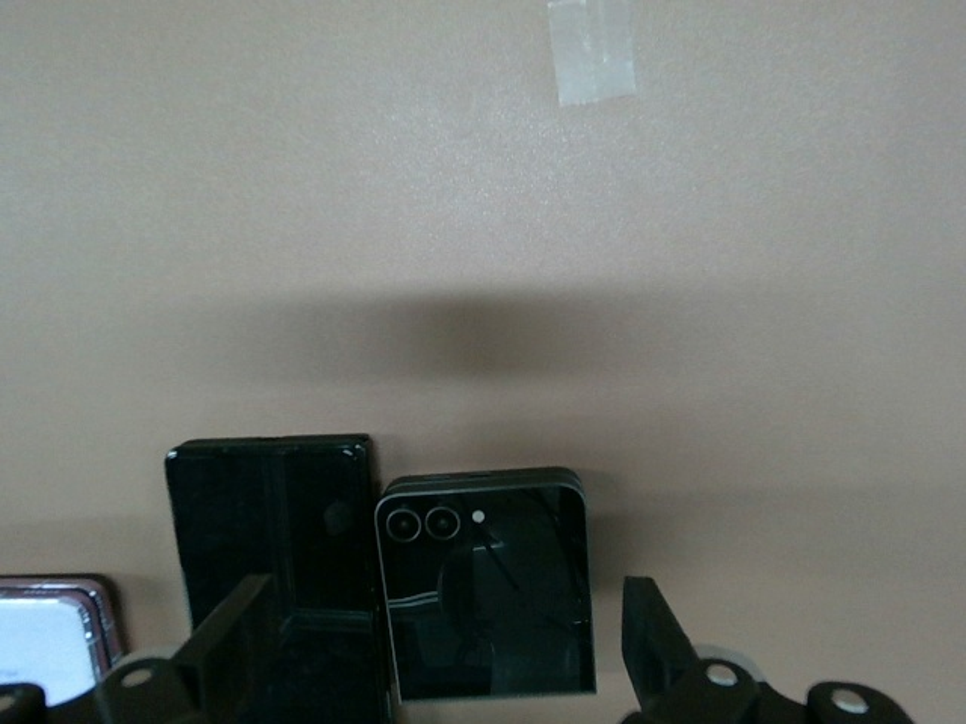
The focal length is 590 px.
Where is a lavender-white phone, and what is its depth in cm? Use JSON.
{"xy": [49, 632], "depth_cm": 20.7}
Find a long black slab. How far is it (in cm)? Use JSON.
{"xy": [272, 527], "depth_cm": 20.3}
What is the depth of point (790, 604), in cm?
21.4
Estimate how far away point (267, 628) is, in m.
0.144
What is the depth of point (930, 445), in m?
0.199
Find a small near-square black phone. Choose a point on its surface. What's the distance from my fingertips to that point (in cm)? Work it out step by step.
Where the fingertips would meet: at (451, 589), depth: about 16.4 cm
Small near-square black phone: at (486, 589), depth: about 20.3 cm
Ahead = object depth - fingertip depth = 20.3 - 16.4 = 3.9 cm
Right of the fingertips: about 1.0 cm
Down from the fingertips: about 1.5 cm
Straight-line distance = sqrt(ahead^2 + right^2 + down^2) = sqrt(3.9^2 + 1.0^2 + 1.5^2) = 4.3 cm
